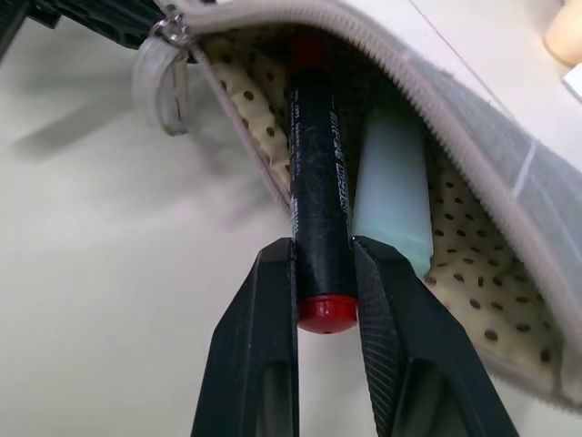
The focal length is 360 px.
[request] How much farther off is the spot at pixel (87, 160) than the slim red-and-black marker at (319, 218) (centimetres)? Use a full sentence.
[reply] The spot at pixel (87, 160) is more remote from the camera than the slim red-and-black marker at (319, 218) by 4.8cm.
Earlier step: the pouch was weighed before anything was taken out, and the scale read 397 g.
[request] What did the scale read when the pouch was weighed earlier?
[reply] The scale read 397 g.
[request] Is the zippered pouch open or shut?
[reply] Open
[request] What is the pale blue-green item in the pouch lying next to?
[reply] A black marker with red ends
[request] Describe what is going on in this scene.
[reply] A black two-fingered gripper is at the end of a dark marker with red ends, which lies partly inside a zippered pouch. The pouch is grey outside with a cream, dark-spotted lining, and it also holds a pale blue-green item. Everything rests on a plain, light-coloured surface.
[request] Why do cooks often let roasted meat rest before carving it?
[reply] Resting helps the meat keep more of its juices when it is cut.
